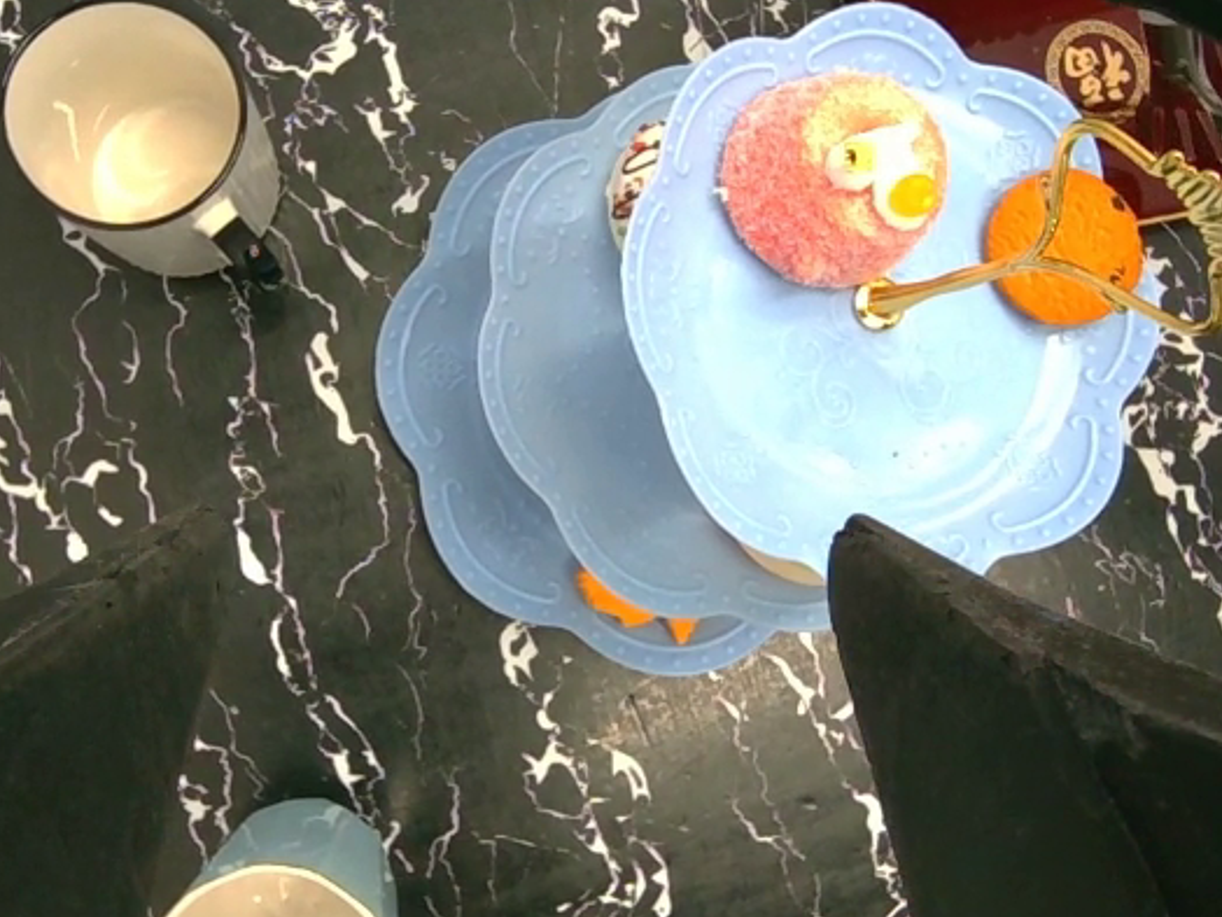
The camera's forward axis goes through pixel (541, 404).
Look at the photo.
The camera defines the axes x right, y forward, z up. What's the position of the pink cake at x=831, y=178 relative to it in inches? (2.7, 9.4, 2.1)
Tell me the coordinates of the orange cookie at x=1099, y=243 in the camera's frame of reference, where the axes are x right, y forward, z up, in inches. (6.0, 10.7, 1.7)
